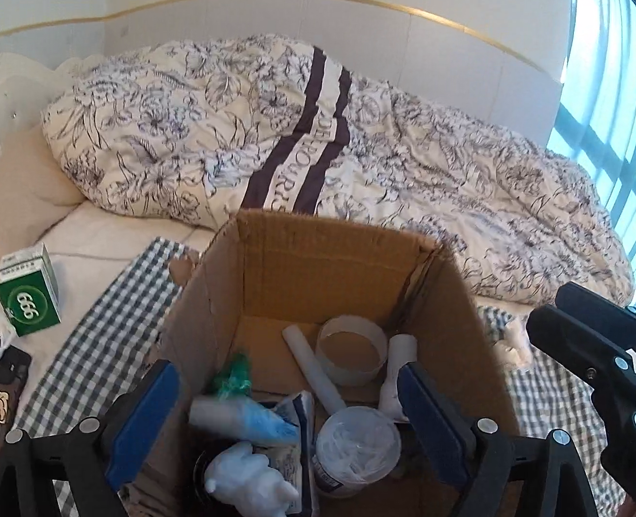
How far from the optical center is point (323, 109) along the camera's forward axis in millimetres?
633

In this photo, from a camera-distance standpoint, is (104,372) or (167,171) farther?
(167,171)

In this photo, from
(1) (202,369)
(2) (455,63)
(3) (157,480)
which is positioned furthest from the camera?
(2) (455,63)

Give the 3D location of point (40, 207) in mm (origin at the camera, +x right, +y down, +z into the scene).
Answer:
(-548, -120, 400)

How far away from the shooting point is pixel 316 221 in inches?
10.92

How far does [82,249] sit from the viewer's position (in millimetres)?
391

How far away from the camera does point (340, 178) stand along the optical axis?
1.748 feet

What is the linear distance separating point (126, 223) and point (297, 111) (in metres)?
0.420

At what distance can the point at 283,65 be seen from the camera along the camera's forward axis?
58.4cm

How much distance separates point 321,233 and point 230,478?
0.221 meters

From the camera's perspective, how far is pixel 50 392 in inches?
7.78

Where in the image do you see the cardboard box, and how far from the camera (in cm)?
[338, 265], 30.2 cm

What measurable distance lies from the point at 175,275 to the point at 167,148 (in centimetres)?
43.7

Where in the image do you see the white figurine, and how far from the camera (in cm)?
[251, 484], 14.5 cm

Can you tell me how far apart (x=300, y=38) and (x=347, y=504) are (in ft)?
4.013

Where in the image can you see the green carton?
(27, 297)

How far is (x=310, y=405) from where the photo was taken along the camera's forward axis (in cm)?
21.3

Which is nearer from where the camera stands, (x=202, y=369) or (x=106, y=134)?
(x=202, y=369)

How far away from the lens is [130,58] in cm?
54.5

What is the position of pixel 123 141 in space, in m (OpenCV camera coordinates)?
(-0.367, -0.239, 0.460)

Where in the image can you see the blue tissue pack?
[272,423]
